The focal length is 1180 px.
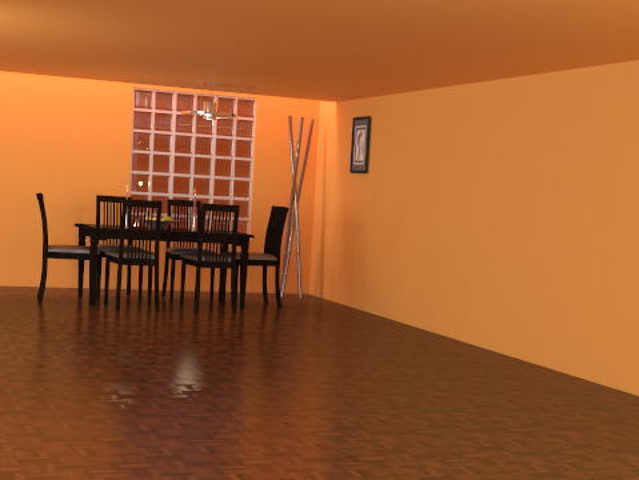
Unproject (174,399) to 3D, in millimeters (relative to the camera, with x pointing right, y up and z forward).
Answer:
(-634, -697, 5165)

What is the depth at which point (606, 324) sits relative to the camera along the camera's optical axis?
20.5ft

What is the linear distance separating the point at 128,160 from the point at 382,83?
2.82 metres

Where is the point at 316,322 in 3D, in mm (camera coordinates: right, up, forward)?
(-18, -595, 8549)

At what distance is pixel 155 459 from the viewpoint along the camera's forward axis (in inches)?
158

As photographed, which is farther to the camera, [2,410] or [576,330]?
[576,330]

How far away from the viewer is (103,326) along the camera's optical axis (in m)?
7.62

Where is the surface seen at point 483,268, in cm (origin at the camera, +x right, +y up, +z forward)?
(106, -19, 762)

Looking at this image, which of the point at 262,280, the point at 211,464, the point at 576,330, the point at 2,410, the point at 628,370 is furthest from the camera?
the point at 262,280

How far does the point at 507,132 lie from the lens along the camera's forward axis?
7.40 m

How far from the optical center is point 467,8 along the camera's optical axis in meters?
4.85

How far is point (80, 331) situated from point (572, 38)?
11.6 ft

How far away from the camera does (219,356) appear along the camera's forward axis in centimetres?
654

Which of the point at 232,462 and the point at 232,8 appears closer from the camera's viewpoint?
the point at 232,462

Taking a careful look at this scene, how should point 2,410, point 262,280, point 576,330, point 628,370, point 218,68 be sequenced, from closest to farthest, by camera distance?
point 2,410, point 628,370, point 576,330, point 218,68, point 262,280

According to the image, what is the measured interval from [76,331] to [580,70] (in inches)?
133

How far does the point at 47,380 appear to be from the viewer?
17.9ft

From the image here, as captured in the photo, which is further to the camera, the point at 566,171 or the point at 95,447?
the point at 566,171

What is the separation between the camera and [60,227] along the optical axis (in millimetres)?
10042

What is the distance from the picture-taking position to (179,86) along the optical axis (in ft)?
31.9

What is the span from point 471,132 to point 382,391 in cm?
273

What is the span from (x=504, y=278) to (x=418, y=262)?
1320 mm

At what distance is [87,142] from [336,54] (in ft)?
12.8
